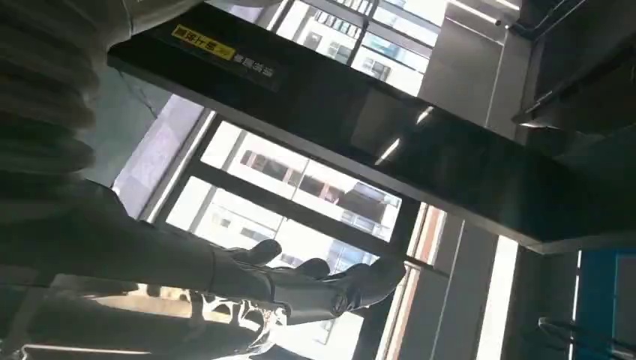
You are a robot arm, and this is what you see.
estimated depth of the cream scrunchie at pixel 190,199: not found
range the spot at pixel 361,94 to the spot at pixel 451,84: 275.6 cm
pixel of the post: 376,127
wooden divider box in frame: N
